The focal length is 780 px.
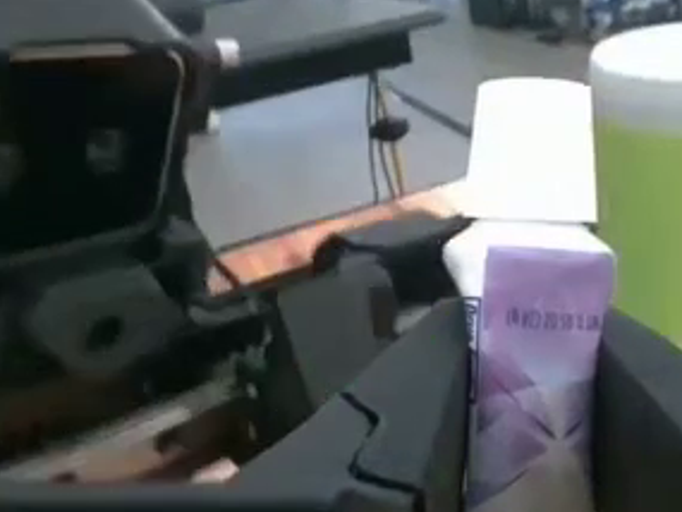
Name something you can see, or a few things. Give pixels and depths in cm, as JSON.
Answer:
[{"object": "white-capped tube", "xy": [527, 357], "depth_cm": 8.7}]

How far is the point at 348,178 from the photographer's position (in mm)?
3081

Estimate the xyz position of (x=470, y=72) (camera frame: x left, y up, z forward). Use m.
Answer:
(-0.702, 0.992, 4.107)

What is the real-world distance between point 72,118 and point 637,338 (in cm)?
10.0

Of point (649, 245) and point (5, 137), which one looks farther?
point (649, 245)

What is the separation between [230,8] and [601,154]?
0.885 m

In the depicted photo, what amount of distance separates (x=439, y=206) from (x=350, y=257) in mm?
572

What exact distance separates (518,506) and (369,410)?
0.030 metres

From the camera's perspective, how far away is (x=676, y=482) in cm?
6.7

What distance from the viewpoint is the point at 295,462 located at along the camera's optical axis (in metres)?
0.065

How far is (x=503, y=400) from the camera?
0.089 metres

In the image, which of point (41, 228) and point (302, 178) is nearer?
point (41, 228)

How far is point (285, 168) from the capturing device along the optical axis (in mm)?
3292

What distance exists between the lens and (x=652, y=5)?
4019mm

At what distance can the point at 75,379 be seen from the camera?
14.7cm

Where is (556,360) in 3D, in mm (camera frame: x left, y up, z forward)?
(-25, -12, 87)

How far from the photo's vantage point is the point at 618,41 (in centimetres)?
39.1

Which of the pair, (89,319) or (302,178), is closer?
(89,319)
